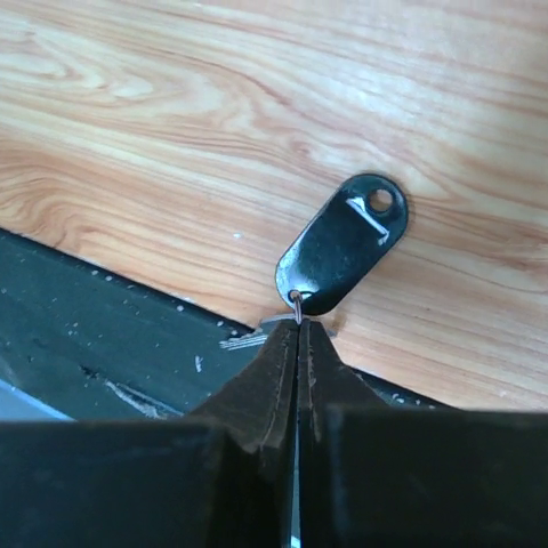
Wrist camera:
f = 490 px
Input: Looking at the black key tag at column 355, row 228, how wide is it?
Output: 0.023 metres
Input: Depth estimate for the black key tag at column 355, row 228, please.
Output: 0.141 metres
